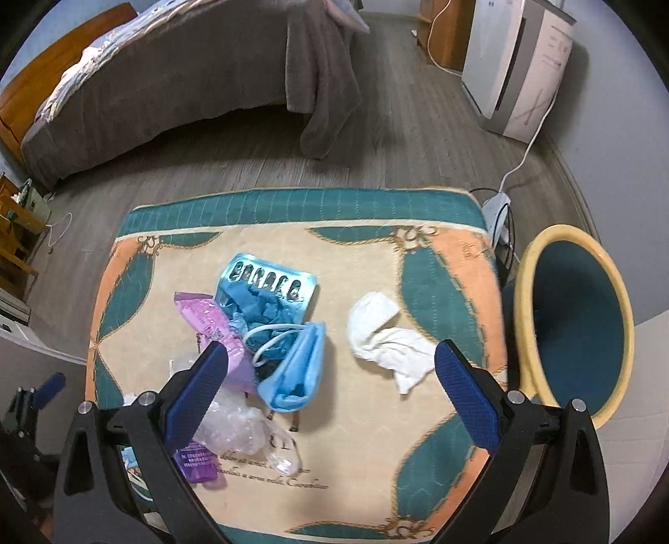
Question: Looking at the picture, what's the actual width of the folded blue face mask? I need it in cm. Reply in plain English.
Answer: It measures about 3.2 centimetres.

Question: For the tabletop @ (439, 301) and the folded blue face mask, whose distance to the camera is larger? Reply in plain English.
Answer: The tabletop is further.

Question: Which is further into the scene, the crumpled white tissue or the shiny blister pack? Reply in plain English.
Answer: That's the shiny blister pack.

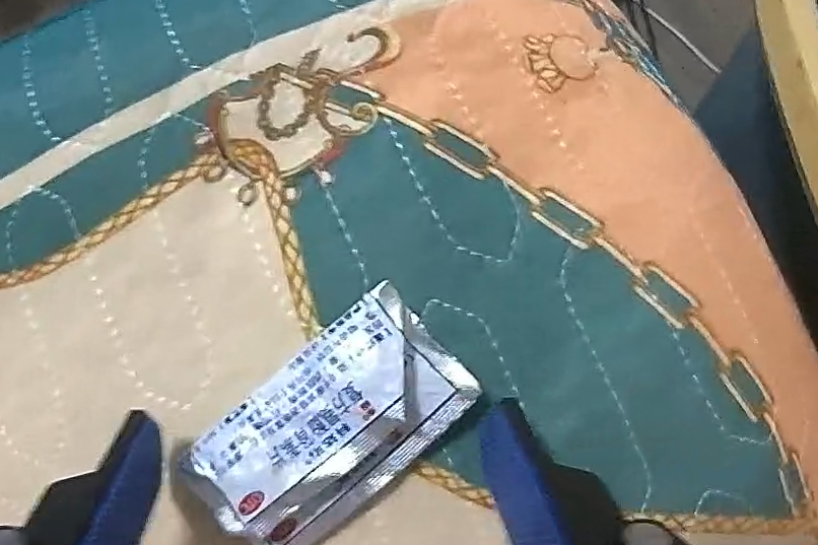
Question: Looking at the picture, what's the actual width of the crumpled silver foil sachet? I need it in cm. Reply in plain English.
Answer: It measures about 3.2 centimetres.

